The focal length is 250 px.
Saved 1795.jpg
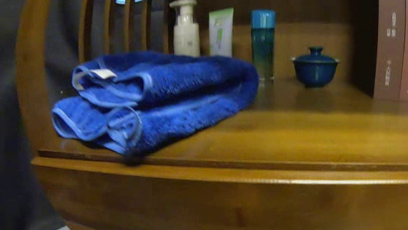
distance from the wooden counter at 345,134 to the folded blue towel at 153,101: 150mm
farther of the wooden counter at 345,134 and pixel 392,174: the wooden counter at 345,134
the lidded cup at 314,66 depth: 318mm
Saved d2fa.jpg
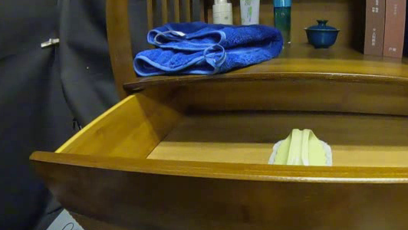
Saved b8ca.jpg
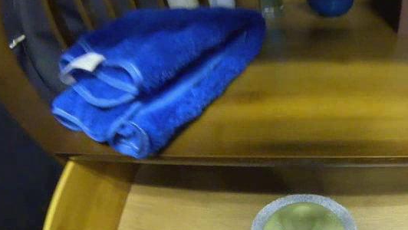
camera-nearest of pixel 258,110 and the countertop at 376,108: the countertop at 376,108
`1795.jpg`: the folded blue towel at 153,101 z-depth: 196mm
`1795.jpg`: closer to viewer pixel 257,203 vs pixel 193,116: pixel 257,203
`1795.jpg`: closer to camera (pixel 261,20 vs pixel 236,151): pixel 236,151
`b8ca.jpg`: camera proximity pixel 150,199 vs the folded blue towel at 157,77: the folded blue towel at 157,77
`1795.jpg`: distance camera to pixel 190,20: 413mm
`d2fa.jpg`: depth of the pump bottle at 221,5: 517mm
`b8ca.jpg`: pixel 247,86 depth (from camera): 205mm
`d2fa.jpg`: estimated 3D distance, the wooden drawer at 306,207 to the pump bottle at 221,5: 526mm
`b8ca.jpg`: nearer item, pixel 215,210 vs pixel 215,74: pixel 215,74
